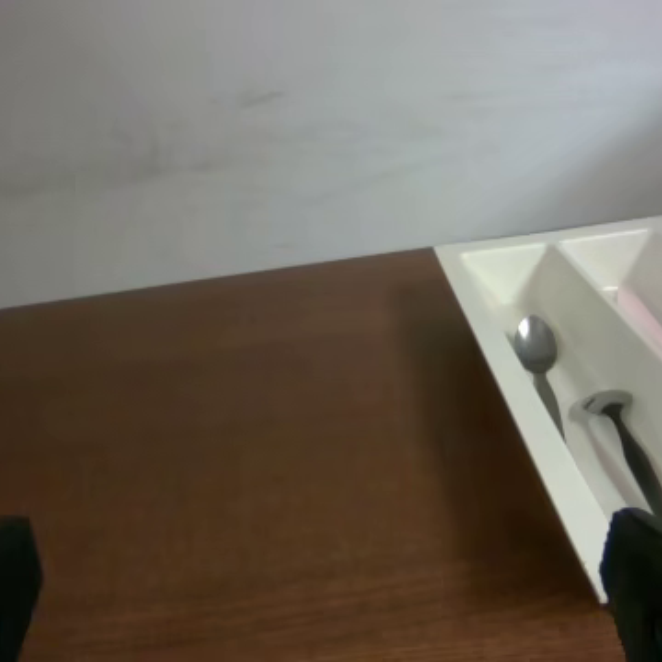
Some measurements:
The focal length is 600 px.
Q: From the wrist camera, does the shiny metal utensil located at (534, 342) show up left or right of the gripper?
A: Right.
Q: How far to go forward till I'm level with the shiny metal utensil located at (534, 342)?
A: About 310 mm.
